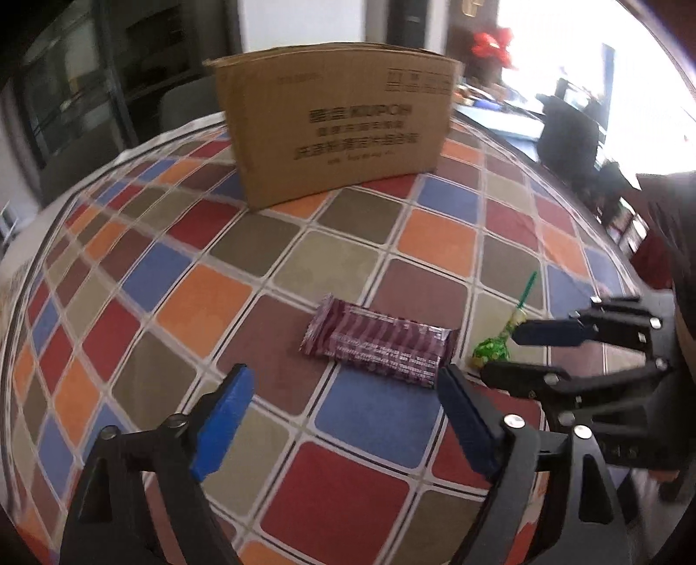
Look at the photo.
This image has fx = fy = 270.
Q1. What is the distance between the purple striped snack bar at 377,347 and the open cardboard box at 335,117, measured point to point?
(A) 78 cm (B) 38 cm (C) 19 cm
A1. C

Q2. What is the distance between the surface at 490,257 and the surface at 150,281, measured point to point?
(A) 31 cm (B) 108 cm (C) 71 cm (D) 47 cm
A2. A

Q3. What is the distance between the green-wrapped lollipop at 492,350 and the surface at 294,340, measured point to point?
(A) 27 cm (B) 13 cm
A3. B

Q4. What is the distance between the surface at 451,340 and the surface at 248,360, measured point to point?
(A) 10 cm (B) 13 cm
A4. B

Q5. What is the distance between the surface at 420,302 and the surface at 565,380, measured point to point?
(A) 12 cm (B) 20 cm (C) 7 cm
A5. A

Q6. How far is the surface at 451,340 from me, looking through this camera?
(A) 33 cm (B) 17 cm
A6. B

